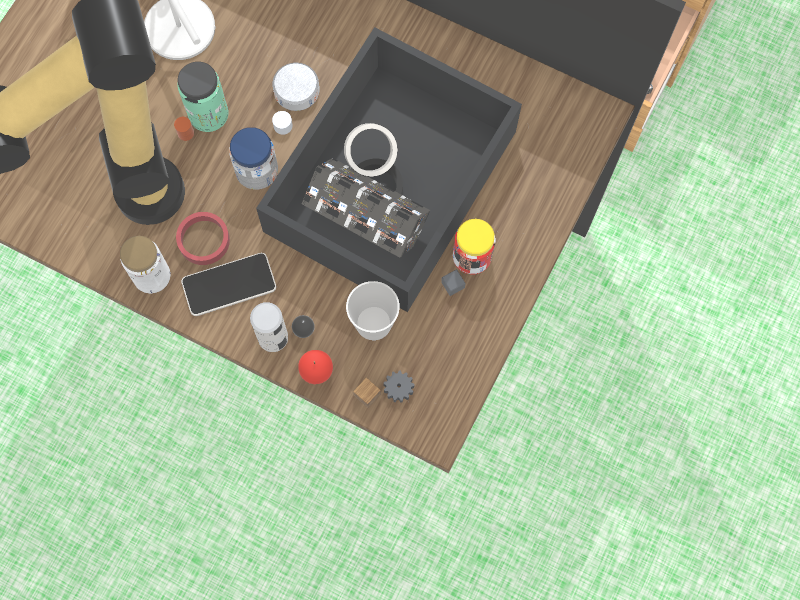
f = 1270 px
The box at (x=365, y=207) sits 2.20 metres from the camera.
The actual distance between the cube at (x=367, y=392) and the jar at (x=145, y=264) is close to 0.43 metres.
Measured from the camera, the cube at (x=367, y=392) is 2.17 metres away.
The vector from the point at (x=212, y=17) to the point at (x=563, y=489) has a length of 1.29 metres.
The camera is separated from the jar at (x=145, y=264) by 2.14 metres.
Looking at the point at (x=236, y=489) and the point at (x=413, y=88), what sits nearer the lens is the point at (x=413, y=88).
